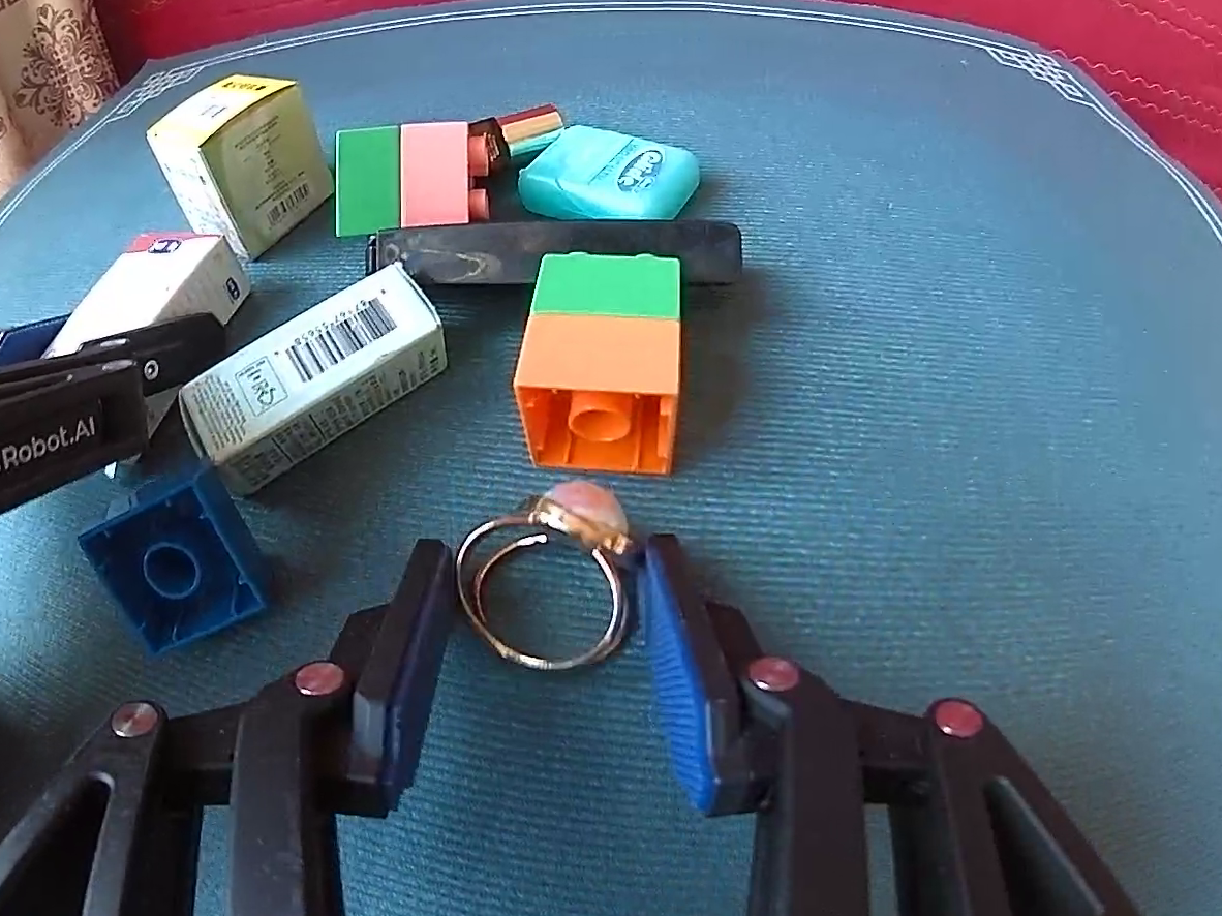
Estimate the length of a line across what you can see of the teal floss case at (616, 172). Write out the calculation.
True span ≈ 5.6 cm
Edge pixels: (520, 172), (698, 172)
Span in pixels = 698 - 520 = 178 px
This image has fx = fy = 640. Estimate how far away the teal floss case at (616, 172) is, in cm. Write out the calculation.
Distance from the camera = focal length × true span / span in pixels = 640 × 5.6 / 178 = 20.1 cm
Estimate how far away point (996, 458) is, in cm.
12.8
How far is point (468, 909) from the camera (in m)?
0.09
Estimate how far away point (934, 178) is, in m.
0.20
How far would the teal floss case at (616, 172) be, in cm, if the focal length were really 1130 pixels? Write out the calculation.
Distance from the camera = focal length × true span / span in pixels = 1130 × 5.6 / 178 = 35.6 cm
